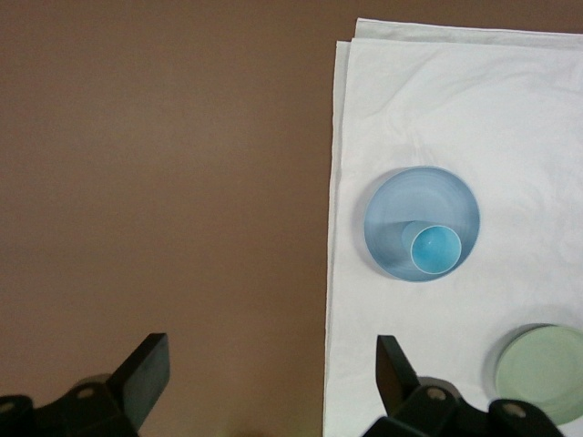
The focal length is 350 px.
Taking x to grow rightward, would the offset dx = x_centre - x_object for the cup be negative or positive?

negative

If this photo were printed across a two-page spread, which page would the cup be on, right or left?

right

